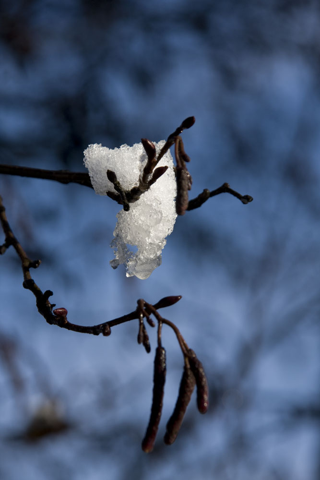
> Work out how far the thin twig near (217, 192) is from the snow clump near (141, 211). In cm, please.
2.5 cm
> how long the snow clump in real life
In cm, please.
4.2 cm
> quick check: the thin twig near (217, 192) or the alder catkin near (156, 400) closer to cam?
the alder catkin
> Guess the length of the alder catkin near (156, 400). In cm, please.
2.8 cm
